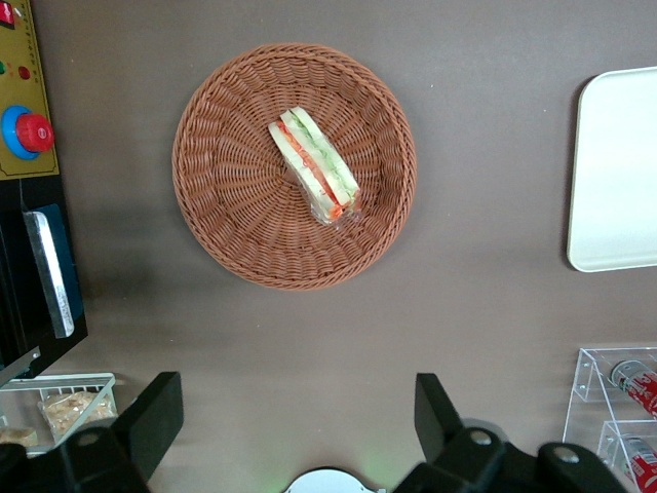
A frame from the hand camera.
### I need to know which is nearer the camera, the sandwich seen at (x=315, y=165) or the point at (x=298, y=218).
The sandwich seen at (x=315, y=165).

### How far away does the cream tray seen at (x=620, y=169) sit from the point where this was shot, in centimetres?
About 52.9 cm.

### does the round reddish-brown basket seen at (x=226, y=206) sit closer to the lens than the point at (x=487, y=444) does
No.

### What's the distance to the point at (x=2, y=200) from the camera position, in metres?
About 0.406 m.

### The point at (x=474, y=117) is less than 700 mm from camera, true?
Yes.

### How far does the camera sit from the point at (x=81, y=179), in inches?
About 20.8 in.

